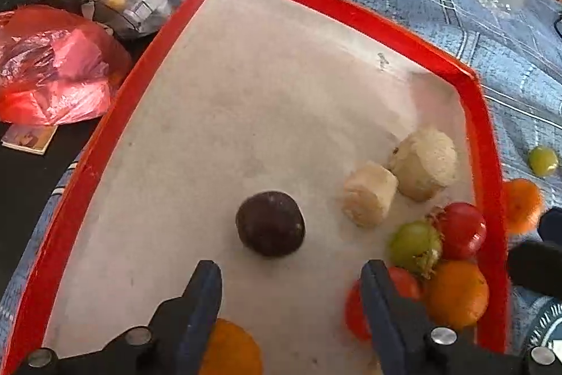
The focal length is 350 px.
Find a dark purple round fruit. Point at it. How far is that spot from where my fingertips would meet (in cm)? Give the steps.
Where the fingertips would meet: pixel (290, 270), depth ≈ 13.1 cm
Dark purple round fruit: pixel (268, 219), depth ≈ 14.1 cm
Forward = object depth - fingertip depth = 14.1 - 13.1 = 1.0 cm
Right of the fingertips ≈ -0.9 cm
Down from the fingertips ≈ -1.8 cm
Distance = √(forward² + right² + down²) = √(1.0² + (-0.9)² + (-1.8)²) = 2.2 cm
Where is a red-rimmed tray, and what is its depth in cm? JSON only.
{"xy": [81, 294], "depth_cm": 12.0}
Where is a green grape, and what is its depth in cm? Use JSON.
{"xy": [543, 160], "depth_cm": 22.8}
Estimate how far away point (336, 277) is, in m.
0.158
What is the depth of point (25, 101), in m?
0.431
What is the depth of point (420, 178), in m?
0.175
